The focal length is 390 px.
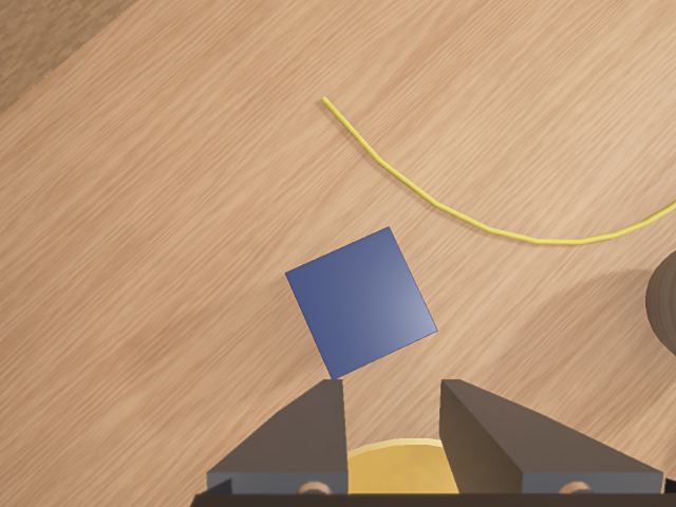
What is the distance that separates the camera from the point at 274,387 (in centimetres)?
21.3

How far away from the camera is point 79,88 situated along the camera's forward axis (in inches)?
8.86

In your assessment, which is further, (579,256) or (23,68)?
(23,68)

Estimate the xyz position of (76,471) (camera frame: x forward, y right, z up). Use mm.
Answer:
(206, -138, -115)

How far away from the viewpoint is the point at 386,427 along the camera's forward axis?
21.3 centimetres

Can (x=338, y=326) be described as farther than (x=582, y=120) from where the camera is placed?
No

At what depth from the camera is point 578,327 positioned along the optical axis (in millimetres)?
221

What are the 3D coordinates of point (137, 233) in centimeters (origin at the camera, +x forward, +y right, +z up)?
(21.8, -11.2, 1.1)

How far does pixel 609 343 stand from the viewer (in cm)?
22.1

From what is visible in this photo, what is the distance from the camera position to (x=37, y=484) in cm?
20.5

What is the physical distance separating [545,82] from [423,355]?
17.7 centimetres

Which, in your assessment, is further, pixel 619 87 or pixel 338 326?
pixel 619 87

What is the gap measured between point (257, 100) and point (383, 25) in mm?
89

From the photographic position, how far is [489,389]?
0.710ft

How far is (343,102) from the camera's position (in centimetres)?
22.9

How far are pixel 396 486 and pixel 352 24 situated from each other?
0.854 feet

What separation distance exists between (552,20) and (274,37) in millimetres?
169
